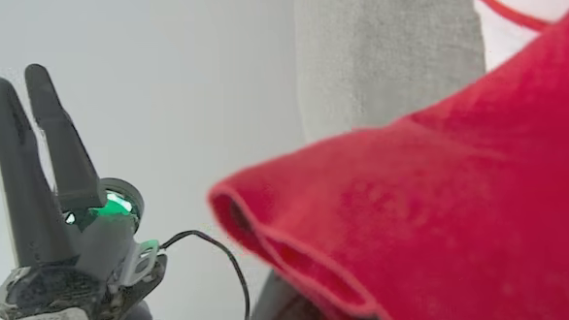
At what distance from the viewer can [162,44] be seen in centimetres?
66.3

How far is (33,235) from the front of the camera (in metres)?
0.217

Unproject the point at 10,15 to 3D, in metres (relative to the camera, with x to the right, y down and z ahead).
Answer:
(-0.350, -0.186, 0.645)

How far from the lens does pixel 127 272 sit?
0.795 ft

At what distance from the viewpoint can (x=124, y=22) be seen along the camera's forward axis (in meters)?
0.653

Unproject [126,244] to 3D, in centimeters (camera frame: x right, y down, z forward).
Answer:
(-8.2, 4.4, 25.4)

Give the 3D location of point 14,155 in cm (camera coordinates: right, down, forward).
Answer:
(-11.5, -0.2, 21.4)

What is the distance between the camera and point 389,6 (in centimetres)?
24.6

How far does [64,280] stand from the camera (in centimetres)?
22.1

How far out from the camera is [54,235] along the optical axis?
0.218 m

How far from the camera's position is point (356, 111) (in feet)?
1.009

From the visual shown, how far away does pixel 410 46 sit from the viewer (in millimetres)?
226
